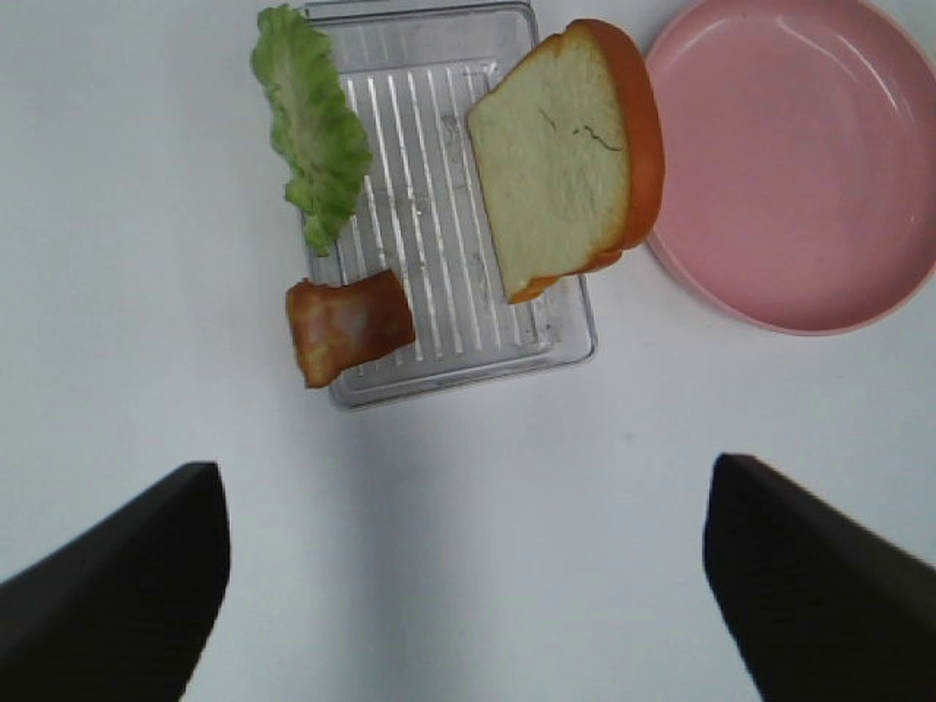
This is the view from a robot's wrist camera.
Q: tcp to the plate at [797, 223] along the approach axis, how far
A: 0.324 m
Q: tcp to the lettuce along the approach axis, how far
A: 0.286 m
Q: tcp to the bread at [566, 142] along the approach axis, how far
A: 0.219 m
